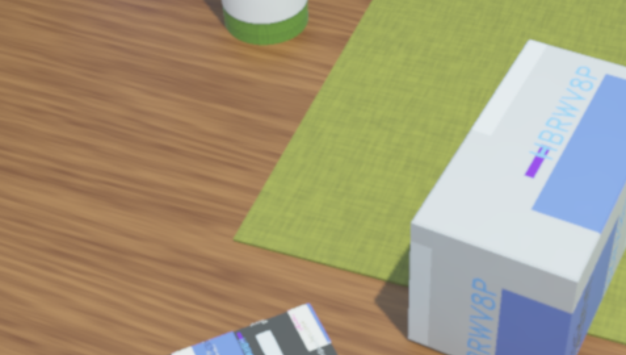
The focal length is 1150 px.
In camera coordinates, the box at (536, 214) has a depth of 43 centimeters.
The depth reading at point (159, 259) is 52 centimeters.
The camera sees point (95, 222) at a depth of 54 centimeters.
